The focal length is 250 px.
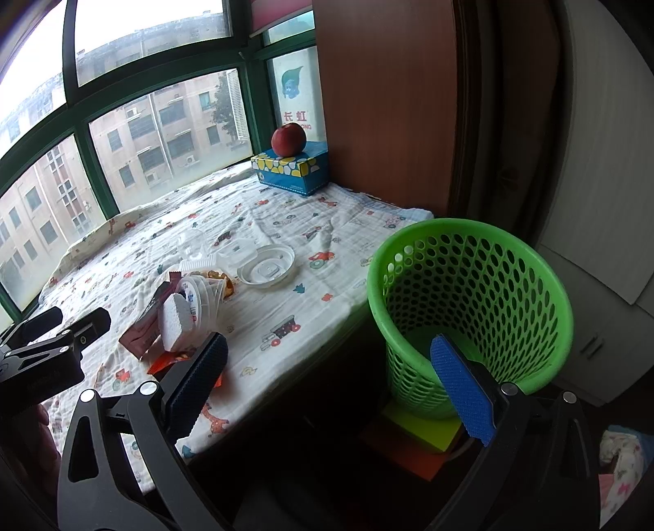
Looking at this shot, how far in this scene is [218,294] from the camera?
0.960ft

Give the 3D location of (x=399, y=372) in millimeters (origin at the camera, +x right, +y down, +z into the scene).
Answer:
(85, 132, 279)

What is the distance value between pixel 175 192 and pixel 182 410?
844 millimetres

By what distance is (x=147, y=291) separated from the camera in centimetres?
39.0

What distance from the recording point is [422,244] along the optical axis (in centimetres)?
35.6

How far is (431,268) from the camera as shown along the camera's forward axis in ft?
1.262

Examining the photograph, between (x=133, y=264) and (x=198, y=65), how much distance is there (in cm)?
65.7

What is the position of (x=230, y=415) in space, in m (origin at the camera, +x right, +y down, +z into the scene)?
(-0.102, 0.157, 0.212)

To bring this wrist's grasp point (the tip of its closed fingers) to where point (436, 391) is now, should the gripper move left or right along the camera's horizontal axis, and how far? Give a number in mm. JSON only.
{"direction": "right", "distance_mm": 108}

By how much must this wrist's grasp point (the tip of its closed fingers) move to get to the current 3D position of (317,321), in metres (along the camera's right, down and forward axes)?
(-0.015, 0.033, 0.170)

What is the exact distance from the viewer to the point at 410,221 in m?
0.431

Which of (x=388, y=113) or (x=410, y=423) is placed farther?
(x=388, y=113)

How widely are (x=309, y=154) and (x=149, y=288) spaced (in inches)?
18.25

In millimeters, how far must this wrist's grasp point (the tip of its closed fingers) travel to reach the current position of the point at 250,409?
165

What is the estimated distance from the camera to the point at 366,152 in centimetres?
47.8

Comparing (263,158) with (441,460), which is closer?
(441,460)

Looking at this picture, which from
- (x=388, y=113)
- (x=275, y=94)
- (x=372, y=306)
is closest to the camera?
(x=372, y=306)

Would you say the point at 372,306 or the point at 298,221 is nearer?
the point at 372,306

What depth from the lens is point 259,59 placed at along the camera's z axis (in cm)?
65.5

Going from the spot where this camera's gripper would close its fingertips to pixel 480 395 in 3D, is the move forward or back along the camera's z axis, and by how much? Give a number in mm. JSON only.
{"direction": "back", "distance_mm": 66}

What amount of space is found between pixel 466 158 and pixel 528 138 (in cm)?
31.0

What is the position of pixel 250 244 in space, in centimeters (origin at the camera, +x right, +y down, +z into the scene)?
(-14.8, -3.6, 46.1)

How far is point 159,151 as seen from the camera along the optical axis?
0.642 meters

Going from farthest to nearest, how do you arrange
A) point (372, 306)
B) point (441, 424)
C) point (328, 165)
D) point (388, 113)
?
point (328, 165), point (388, 113), point (441, 424), point (372, 306)

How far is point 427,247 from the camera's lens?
361 mm

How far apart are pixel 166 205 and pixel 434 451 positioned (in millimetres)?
954

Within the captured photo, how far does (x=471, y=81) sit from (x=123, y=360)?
69.7 cm
